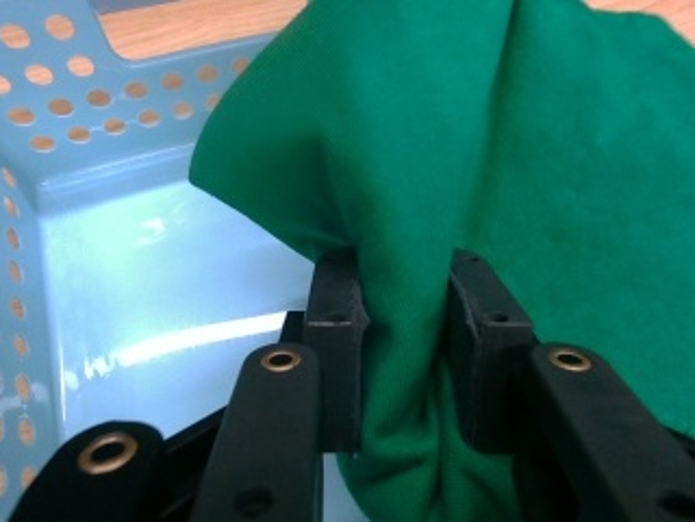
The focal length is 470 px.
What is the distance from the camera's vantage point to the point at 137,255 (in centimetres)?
20.4

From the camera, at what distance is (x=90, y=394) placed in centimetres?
17.7

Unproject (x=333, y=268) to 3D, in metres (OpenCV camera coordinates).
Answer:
(-0.003, 0.002, 0.098)

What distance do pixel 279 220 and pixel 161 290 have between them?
0.101m

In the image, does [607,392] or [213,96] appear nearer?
[607,392]

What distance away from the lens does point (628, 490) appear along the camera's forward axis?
48 millimetres

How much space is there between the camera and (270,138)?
0.346ft

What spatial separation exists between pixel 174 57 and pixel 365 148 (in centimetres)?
13.6

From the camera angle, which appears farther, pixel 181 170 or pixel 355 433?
pixel 181 170

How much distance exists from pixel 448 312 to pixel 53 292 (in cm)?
17.3

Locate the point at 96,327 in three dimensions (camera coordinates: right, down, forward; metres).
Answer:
(-0.101, 0.027, 0.189)

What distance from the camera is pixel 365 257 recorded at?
94mm

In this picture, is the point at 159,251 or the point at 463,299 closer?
the point at 463,299

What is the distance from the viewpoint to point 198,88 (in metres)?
0.204

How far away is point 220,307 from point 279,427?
0.145 meters

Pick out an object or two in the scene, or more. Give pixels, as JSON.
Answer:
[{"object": "green cloth", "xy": [563, 185]}]

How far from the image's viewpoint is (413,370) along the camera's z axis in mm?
88

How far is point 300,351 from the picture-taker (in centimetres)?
7.4
